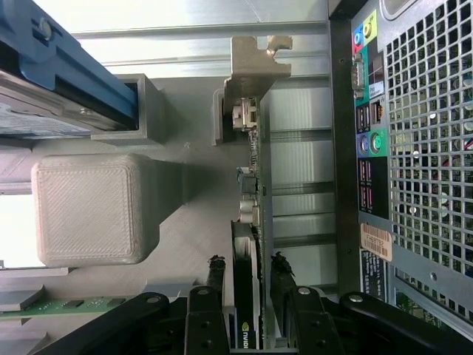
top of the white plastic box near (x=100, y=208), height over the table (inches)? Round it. around 6 in
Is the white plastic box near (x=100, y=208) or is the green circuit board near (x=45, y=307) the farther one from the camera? the green circuit board
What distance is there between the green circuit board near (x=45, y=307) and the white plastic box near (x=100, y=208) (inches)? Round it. around 7 in
